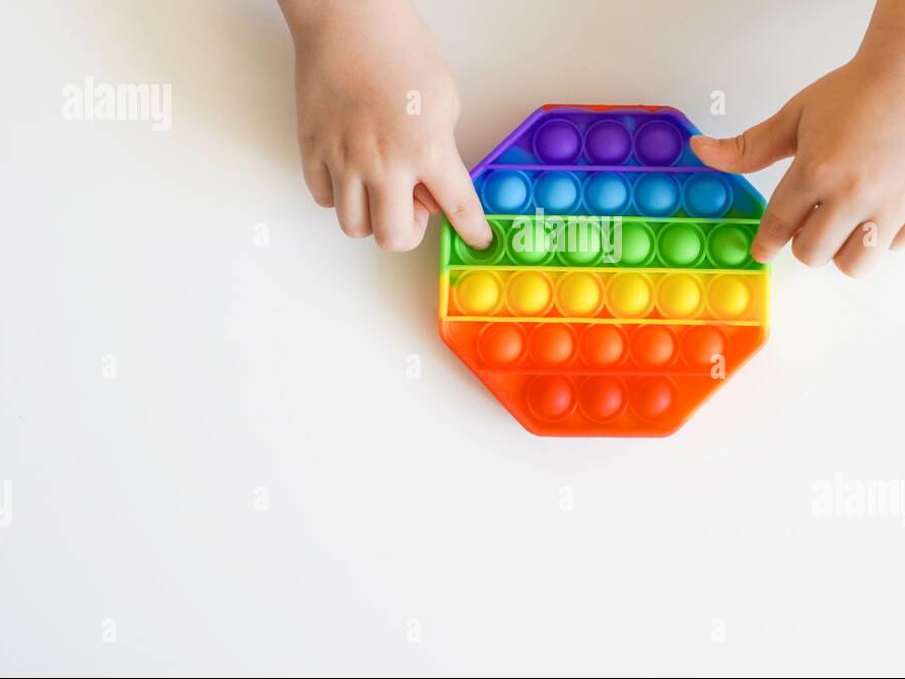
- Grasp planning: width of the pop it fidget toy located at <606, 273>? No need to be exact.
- 0.12 m
